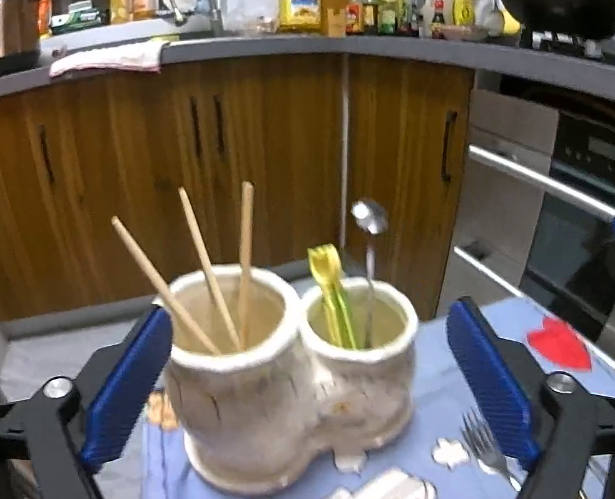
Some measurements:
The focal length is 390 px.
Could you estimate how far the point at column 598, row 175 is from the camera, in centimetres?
From the viewpoint of this photo, the point at column 598, row 175 is 44.2 centimeters away.
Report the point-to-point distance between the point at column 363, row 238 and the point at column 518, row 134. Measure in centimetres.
Measured in 3D, the distance from the point at column 363, row 238 to the point at column 518, row 134 is 66.7 centimeters.
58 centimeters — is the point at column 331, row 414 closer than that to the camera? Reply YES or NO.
YES
